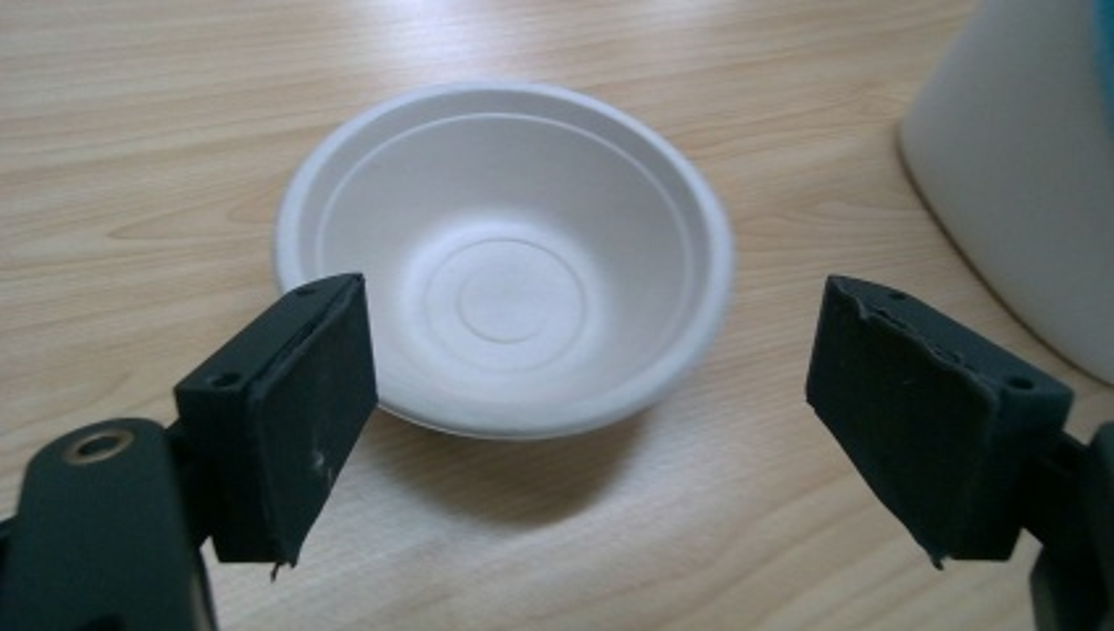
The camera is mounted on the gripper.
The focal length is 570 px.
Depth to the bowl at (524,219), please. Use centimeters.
about 22.8 cm
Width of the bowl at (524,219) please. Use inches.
about 5.1 in
